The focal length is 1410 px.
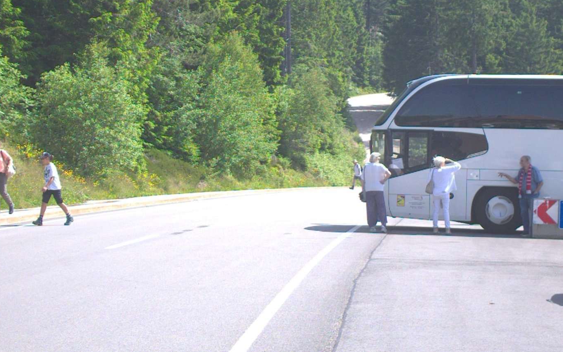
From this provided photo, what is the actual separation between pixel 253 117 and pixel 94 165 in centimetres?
2075

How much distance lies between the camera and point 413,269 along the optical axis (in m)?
19.5

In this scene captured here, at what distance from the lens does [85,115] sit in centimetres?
4822

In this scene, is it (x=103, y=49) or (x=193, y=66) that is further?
(x=193, y=66)

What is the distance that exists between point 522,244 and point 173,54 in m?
34.9

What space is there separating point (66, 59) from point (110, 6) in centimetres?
450

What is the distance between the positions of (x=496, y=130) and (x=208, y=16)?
1673 inches

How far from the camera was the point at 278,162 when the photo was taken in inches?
3092

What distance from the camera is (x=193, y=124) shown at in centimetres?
6643

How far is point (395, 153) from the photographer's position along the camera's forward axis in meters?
30.4

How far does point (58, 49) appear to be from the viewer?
5579 centimetres

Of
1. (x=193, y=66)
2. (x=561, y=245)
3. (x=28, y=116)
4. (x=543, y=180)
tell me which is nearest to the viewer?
(x=561, y=245)

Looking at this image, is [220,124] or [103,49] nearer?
[103,49]

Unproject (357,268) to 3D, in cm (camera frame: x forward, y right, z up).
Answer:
(1936, 104, -126)

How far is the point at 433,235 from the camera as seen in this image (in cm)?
2852

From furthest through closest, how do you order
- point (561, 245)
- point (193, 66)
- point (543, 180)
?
point (193, 66) > point (543, 180) > point (561, 245)

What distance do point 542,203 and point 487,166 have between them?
190 cm

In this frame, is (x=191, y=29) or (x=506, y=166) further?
(x=191, y=29)

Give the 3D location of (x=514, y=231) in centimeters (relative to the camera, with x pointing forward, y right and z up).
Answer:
(3013, 496, -117)

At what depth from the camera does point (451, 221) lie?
96.8 feet

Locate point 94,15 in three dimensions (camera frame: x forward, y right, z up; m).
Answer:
(58.13, -7.74, 6.59)

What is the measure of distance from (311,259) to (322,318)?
748cm

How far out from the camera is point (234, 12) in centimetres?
7765
